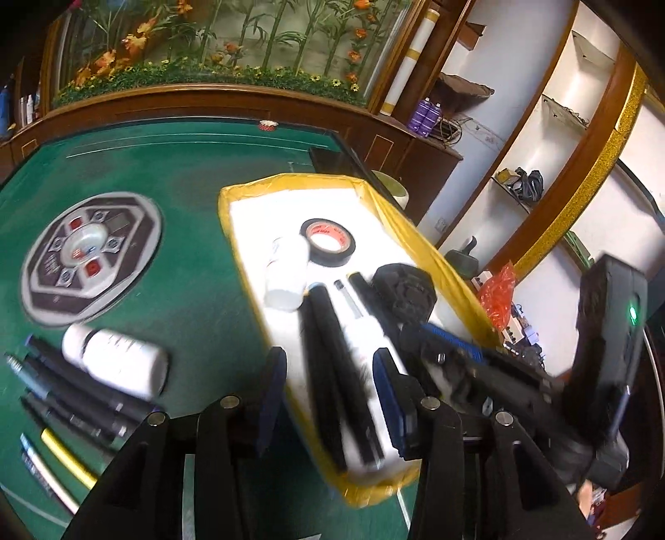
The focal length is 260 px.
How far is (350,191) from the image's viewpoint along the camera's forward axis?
31.7cm

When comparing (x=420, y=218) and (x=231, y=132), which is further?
(x=420, y=218)

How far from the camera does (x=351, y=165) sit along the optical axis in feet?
1.419

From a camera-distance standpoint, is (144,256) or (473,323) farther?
(473,323)

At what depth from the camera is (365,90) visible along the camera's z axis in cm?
104.0

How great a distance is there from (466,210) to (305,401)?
1.231 m

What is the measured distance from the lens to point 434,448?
5.6cm

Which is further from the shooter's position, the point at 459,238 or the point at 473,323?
the point at 459,238

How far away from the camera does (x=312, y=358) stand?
0.577ft

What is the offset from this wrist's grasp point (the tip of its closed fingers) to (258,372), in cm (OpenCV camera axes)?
(-5.0, 2.7, 4.2)

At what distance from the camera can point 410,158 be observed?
47.78 inches

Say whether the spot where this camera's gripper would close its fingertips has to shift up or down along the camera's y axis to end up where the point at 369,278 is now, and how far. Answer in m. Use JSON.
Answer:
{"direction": "up", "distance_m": 0.043}

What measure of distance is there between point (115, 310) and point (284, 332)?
147 mm

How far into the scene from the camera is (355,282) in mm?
243

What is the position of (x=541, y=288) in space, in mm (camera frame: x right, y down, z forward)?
(974, 6, 868)

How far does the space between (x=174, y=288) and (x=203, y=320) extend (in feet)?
0.136

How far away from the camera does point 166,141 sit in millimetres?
336

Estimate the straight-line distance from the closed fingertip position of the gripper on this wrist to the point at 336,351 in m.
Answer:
0.047

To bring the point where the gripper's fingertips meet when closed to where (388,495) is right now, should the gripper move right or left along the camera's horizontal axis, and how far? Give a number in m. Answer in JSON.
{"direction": "right", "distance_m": 0.034}

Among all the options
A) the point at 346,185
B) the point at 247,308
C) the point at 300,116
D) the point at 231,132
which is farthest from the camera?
the point at 300,116

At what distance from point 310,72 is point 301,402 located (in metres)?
1.373

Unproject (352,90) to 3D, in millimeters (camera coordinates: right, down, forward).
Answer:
(122, -1011, 1024)

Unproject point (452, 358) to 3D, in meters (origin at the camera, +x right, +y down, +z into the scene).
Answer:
(0.072, 0.042, 0.132)

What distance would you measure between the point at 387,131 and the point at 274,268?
129.7 cm

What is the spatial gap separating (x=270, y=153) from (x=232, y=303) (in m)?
0.312

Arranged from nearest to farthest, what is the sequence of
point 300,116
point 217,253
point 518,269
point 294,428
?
point 294,428 < point 217,253 < point 518,269 < point 300,116

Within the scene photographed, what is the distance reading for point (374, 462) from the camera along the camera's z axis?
143mm
